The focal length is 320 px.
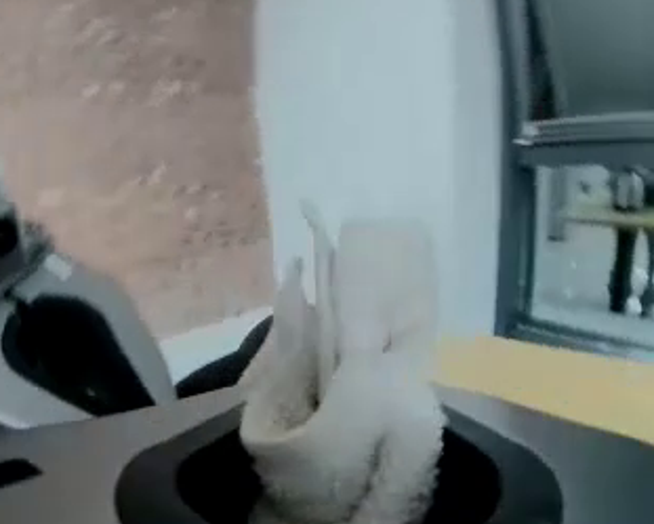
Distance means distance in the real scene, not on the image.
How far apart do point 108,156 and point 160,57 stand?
47.2cm

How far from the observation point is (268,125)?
139.7 cm

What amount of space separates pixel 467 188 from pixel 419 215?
158 millimetres

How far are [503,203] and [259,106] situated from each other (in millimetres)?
1150

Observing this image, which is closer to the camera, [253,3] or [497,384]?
[497,384]

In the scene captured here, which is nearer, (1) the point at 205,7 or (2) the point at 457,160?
(2) the point at 457,160

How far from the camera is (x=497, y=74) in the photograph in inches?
28.03

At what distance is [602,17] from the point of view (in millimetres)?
583

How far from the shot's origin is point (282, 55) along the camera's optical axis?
1178 millimetres

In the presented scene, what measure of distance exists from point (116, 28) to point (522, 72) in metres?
1.51

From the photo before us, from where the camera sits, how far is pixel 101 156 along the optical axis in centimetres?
108.1

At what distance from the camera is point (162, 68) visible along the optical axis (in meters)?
1.11

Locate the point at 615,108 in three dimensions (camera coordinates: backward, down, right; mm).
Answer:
(-686, -443, 882)

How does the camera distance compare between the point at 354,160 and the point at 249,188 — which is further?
the point at 249,188

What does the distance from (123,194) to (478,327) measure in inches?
53.93

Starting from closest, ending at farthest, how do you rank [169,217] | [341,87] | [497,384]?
[497,384], [341,87], [169,217]

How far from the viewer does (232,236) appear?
4.735ft

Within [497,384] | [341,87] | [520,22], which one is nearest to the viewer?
[497,384]

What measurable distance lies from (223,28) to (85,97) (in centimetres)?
68.2

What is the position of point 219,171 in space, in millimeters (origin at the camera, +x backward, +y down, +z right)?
(-1348, -396, -483)

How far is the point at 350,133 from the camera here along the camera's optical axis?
974 millimetres

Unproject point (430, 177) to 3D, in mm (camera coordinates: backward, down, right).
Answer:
(-779, -215, 268)

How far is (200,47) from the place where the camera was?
1167 mm
